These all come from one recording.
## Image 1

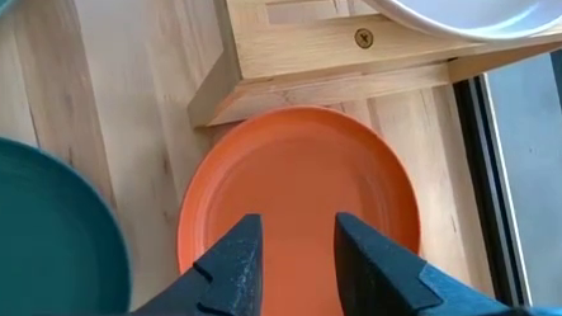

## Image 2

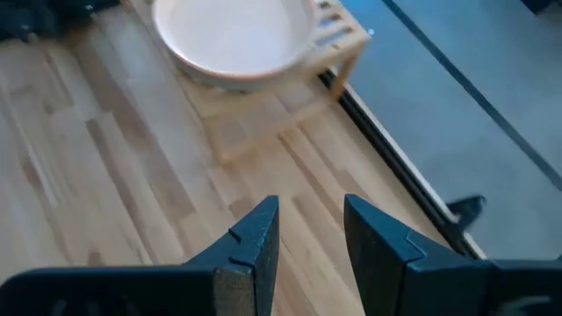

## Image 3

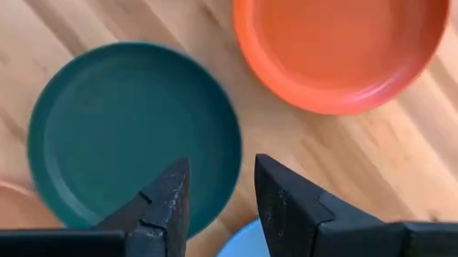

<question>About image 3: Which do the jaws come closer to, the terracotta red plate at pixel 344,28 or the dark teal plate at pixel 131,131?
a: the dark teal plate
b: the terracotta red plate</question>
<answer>a</answer>
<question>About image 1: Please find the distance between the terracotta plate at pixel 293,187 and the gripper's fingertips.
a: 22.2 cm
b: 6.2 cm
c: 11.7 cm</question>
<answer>a</answer>
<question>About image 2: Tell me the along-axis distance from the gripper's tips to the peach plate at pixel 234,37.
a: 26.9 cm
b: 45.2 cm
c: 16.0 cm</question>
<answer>a</answer>
